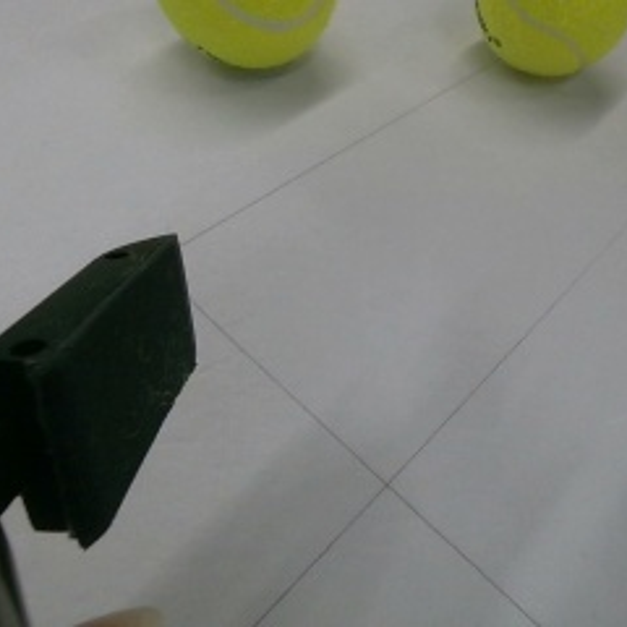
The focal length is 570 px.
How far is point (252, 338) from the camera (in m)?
0.151
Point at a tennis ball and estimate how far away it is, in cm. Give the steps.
Pixel: (257, 32)
Edges: (178, 33), (320, 33)
Size in the image = 320 − 178 = 142 px
Physical size ≈ 5.0 cm
Depth = focal length × physical size ÷ size in the image = 570 × 5.0 ÷ 142 = 20.1 cm
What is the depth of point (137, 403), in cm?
7.9
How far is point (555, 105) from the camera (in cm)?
23.8
